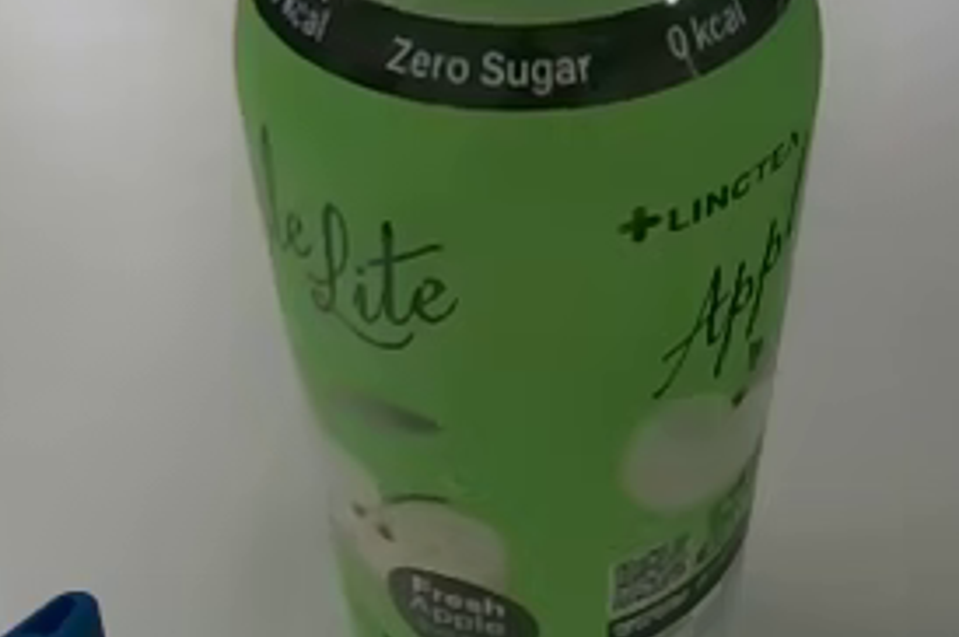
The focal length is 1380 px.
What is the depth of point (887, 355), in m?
0.320
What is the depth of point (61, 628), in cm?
14.1
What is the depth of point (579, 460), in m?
0.154
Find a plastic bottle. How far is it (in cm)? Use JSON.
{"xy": [526, 166], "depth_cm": 12.5}
